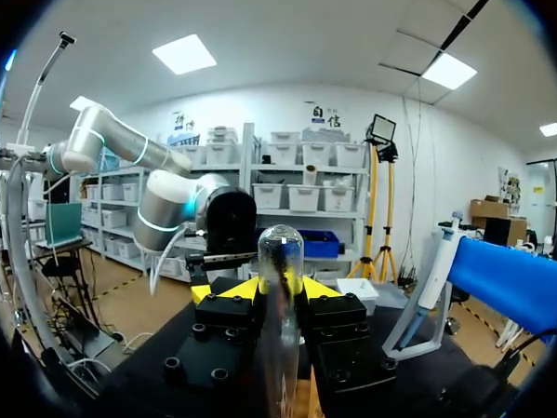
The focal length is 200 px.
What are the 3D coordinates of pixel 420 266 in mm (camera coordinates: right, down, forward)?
(1986, 813, 2134)

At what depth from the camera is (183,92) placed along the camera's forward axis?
236.2 centimetres

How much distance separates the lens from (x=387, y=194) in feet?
7.03

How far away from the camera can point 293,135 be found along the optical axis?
6.123 feet

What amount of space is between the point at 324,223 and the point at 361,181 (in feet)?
2.19

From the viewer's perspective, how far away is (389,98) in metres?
2.10

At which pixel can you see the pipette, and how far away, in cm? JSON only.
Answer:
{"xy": [427, 287], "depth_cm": 20.4}

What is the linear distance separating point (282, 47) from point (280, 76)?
0.59m

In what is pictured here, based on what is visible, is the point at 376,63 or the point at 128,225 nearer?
the point at 376,63

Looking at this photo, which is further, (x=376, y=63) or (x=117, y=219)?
(x=117, y=219)

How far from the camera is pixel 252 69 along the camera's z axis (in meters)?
1.96

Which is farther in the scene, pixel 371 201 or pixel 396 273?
pixel 396 273

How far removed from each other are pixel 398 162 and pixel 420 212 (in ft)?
2.44

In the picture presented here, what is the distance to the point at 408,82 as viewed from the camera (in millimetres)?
1705

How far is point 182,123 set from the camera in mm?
2478

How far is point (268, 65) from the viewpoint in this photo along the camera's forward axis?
1881mm

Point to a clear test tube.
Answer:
(281, 260)

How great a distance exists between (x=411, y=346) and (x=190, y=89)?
3327 millimetres

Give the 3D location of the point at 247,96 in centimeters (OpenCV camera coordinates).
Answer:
(-42.4, -153.0, 234.3)
